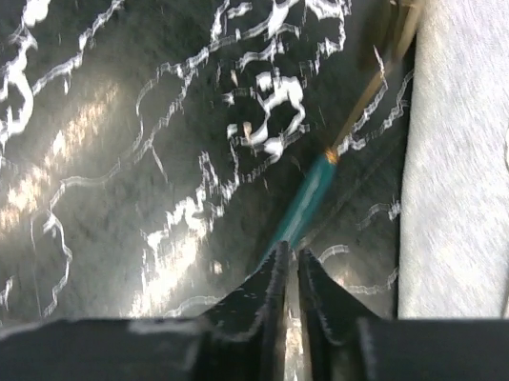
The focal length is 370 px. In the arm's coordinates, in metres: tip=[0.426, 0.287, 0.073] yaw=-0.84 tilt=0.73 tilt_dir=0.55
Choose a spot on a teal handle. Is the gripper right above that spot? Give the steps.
Teal handle: at (304, 206)
Going straight down, the gripper lands at: (274, 224)
Gap right in the image ≈ 0.016 m
Gap up in the image ≈ 0.011 m
Image right, in the arm's axes = (cos(yaw), sin(yaw)) = (cos(-0.84), sin(-0.84)) = (0.667, -0.745)
Image up, in the arm's axes = (-sin(yaw), cos(yaw)) = (0.745, 0.667)
Move = gap right · image right + gap up · image up = 0.016 · (0.667, -0.745) + 0.011 · (0.745, 0.667) = (0.019, -0.005) m
Target = tip + move = (0.426, 0.287) + (0.019, -0.005) = (0.445, 0.282) m
Distance to move = √(0.019² + (-0.005)²) = 0.01965 m
Lined up (within 0.02 m)? 0.01965 < 0.02, so yes
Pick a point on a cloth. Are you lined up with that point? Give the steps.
Cloth: at (501, 32)
Going straight down, the gripper lands at: (274, 224)
Gap right in the image ≈ 0.125 m
Gap up in the image ≈ 0.104 m
Image right, in the arm's axes = (cos(yaw), sin(yaw)) = (cos(-0.84), sin(-0.84)) = (0.667, -0.745)
Image up, in the arm's axes = (-sin(yaw), cos(yaw)) = (0.745, 0.667)
Move = gap right · image right + gap up · image up = 0.125 · (0.667, -0.745) + 0.104 · (0.745, 0.667) = (0.161, -0.024) m
Target = tip + move = (0.426, 0.287) + (0.161, -0.024) = (0.587, 0.263) m
Distance to move = √(0.161² + (-0.024)²) = 0.163 m
Lined up (within 0.02 m)? 0.163 ≥ 0.02, so no
